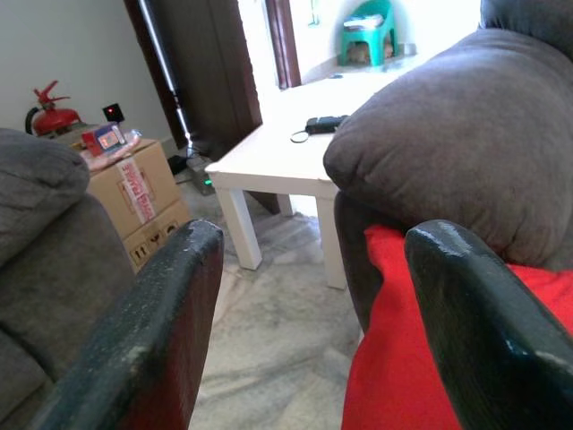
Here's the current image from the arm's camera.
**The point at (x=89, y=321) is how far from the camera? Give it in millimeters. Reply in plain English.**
It's 668 millimeters away.

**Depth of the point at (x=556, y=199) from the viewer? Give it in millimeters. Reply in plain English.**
Roughly 382 millimeters from the viewpoint.

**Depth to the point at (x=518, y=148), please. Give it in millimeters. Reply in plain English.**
384 millimeters, roughly.

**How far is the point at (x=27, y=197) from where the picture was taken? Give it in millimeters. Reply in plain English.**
It's about 518 millimeters away.

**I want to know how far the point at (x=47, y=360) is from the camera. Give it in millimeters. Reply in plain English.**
625 millimeters, roughly.

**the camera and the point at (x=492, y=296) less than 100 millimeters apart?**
yes

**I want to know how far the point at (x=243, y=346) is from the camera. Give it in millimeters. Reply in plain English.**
878 millimeters.

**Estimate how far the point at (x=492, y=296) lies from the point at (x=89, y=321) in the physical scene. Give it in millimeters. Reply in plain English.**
Best guess: 749 millimeters.

